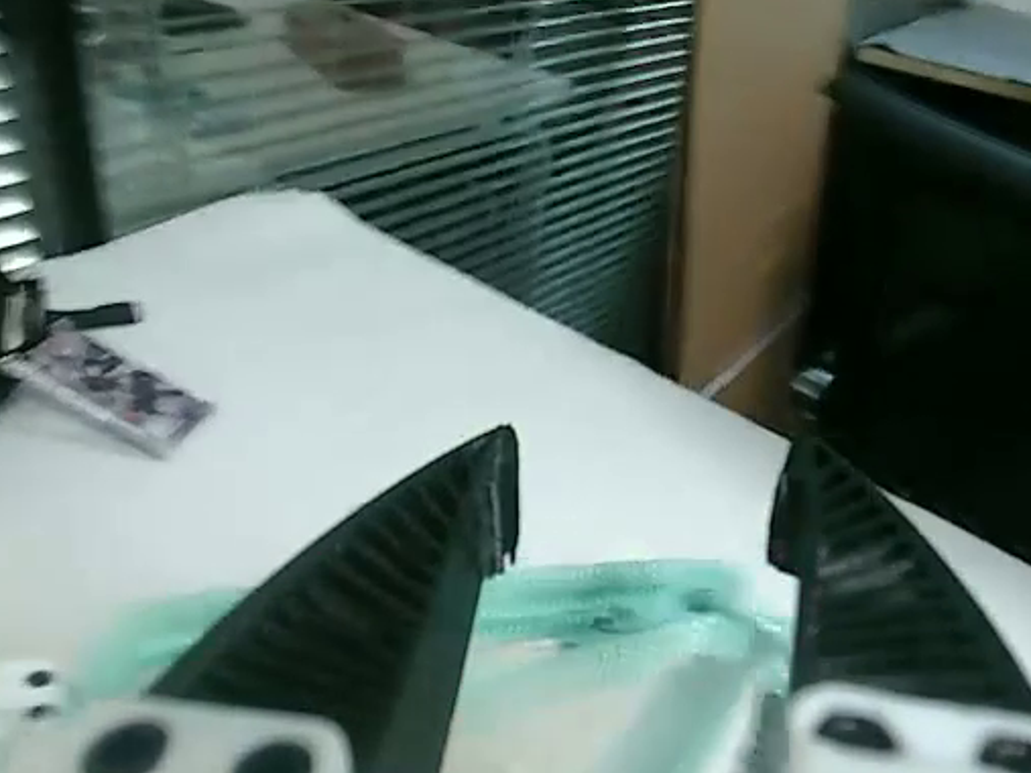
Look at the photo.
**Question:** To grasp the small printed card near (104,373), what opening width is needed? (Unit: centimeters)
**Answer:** Something like 4.3 centimeters.

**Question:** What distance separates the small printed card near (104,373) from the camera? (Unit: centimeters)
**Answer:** 50.1 centimeters.

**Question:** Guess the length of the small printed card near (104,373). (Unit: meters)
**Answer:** Around 0.094 meters long.

